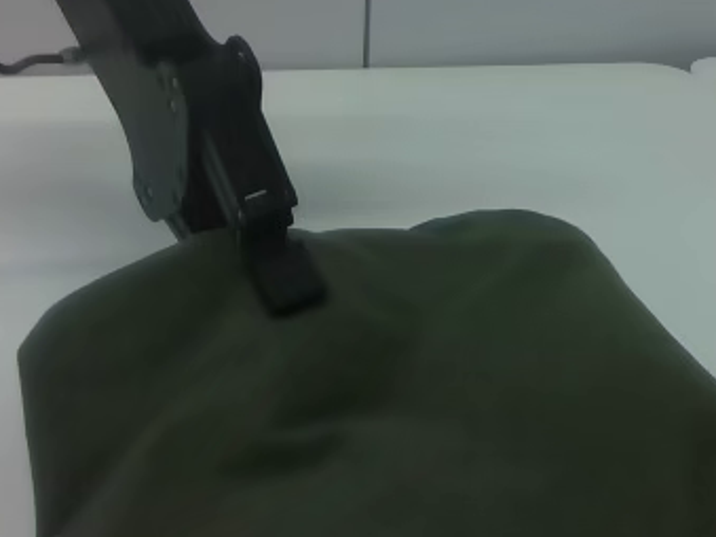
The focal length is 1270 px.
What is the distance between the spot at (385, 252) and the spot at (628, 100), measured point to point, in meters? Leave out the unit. 0.300
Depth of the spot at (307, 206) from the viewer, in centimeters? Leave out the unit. 59.3
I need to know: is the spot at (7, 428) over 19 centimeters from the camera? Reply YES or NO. YES
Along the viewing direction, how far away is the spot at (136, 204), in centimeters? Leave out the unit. 58.8
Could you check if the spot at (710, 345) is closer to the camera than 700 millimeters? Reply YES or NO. YES
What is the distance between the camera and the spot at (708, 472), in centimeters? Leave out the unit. 38.6
